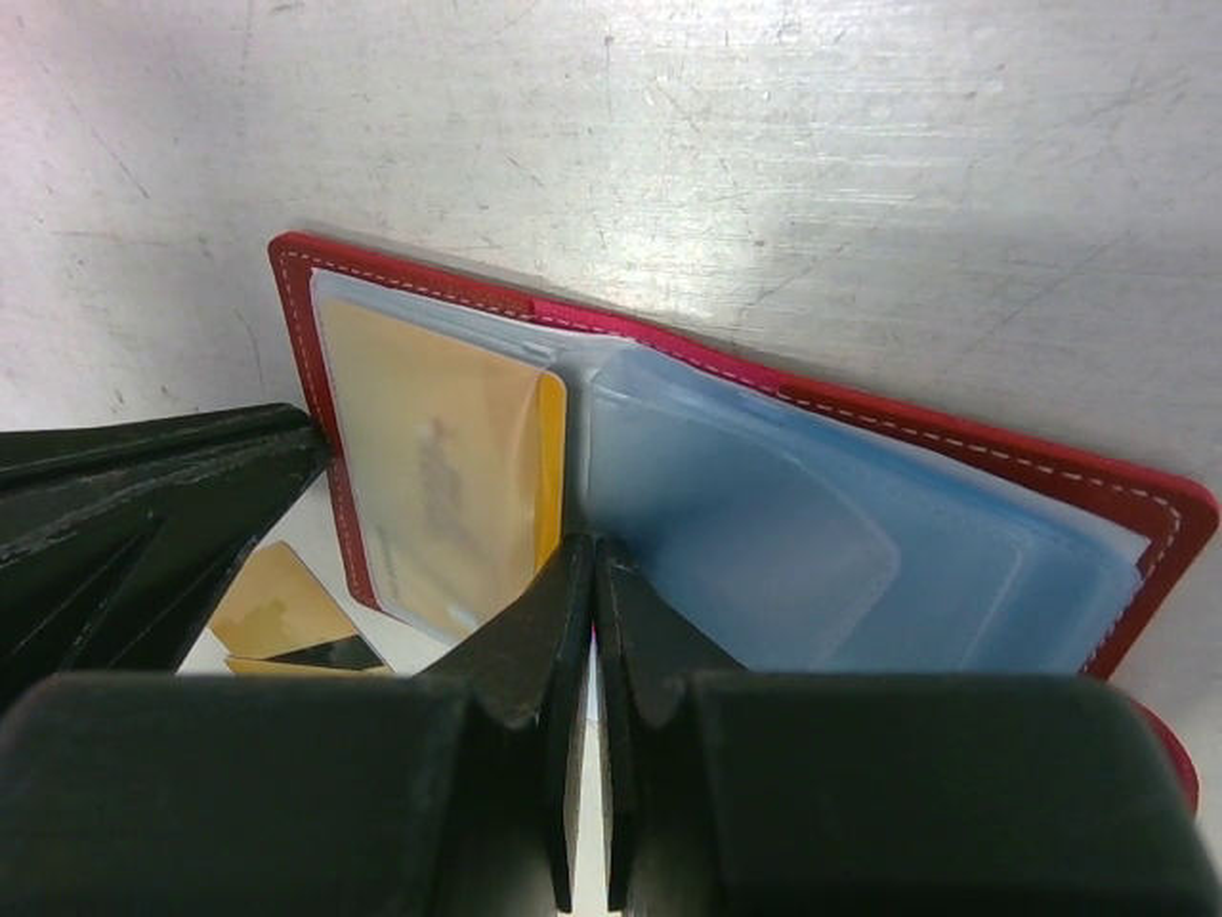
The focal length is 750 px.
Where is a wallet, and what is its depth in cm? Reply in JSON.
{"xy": [829, 526], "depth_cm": 12.6}
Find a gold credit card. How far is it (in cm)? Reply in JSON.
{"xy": [451, 428], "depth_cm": 14.9}
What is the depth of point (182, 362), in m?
0.187
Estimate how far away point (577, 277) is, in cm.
12.2
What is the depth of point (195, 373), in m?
0.187
